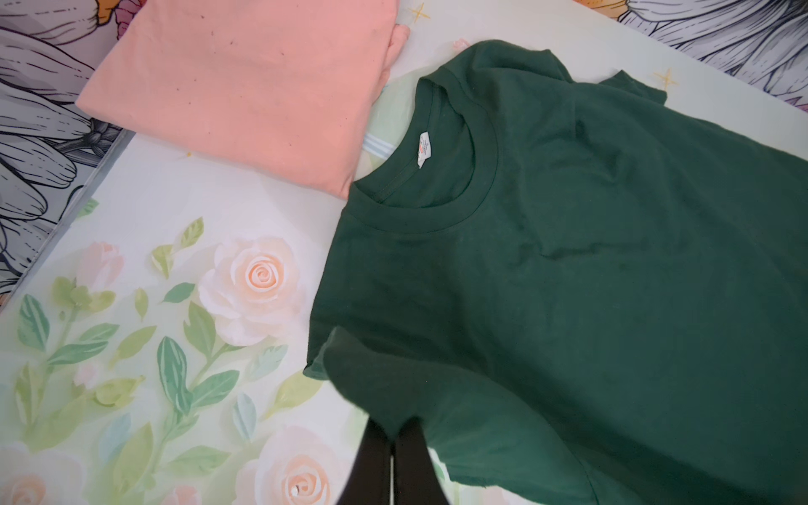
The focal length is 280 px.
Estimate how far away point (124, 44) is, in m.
0.276
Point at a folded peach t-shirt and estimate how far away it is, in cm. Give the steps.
Pixel: (245, 87)
Opposite edges: (131, 23), (375, 101)
Apparent span = sqrt((375 - 131)^2 + (101 - 23)^2) = 256 px
Physical span ≈ 25.4 cm
Depth = focal length * physical span / apparent span = 280 * 25.4 / 256 = 27.8 cm
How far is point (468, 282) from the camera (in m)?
0.280
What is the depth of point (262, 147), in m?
0.267
